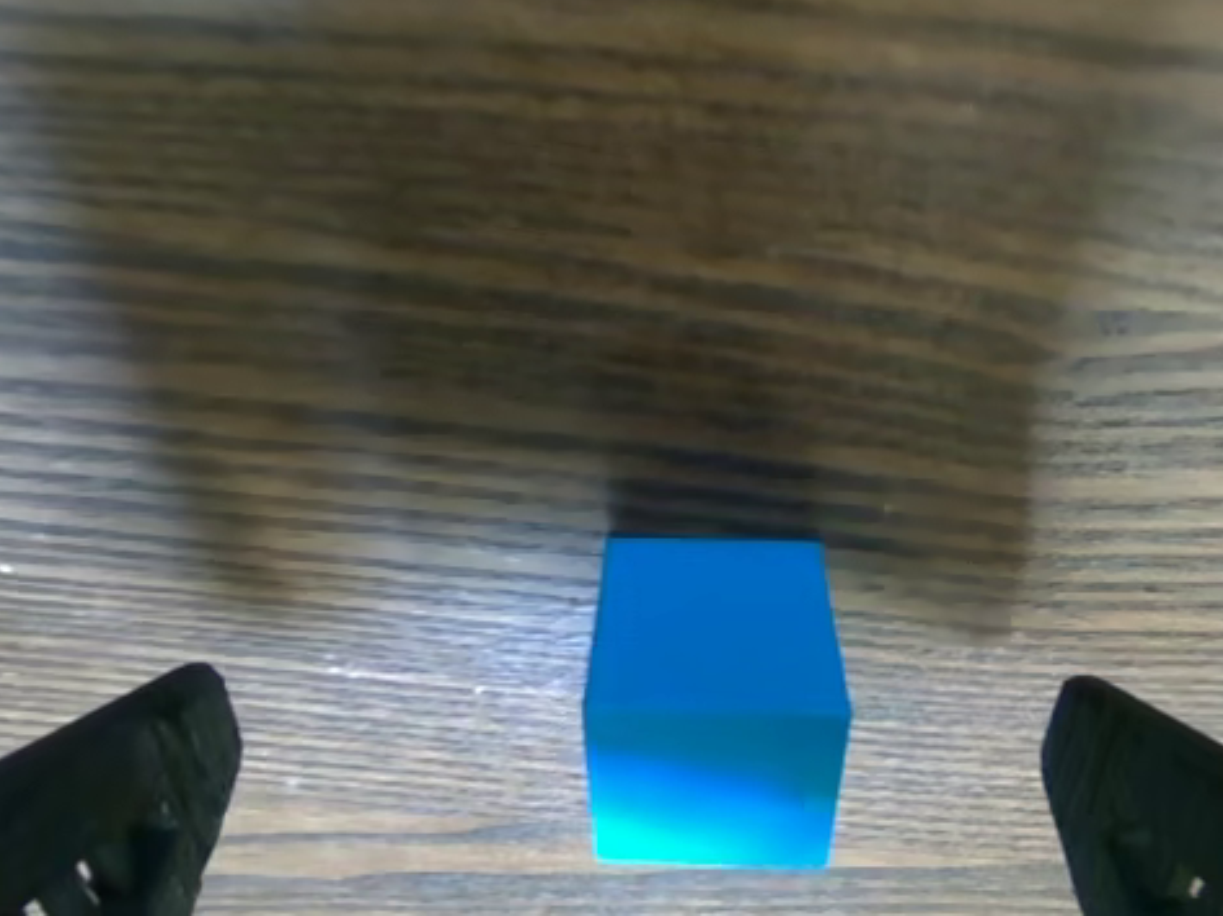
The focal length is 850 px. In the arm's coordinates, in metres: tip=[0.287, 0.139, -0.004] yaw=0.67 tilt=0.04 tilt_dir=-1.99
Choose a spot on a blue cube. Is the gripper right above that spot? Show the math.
Blue cube: at (717, 710)
Spot straight below the gripper: (637, 719)
Offset right in the image ≈ 0.008 m
Offset up in the image ≈ 0.015 m
Image right, in the arm's axes = (cos(yaw), sin(yaw)) = (cos(0.67), sin(0.67)) = (0.784, 0.621)
Image up, in the arm's axes = (-sin(yaw), cos(yaw)) = (-0.621, 0.784)
Move = offset right * image right + offset up * image up = 0.008 * (0.784, 0.621) + 0.015 * (-0.621, 0.784) = (-0.003, 0.017) m
New position = tip + move = (0.287, 0.139) + (-0.003, 0.017) = (0.284, 0.156) m
Distance to move = sqrt((-0.003)^2 + 0.017^2) = 0.017 m
Lined up (within 0.02 m)? 0.017 < 0.02, so yes
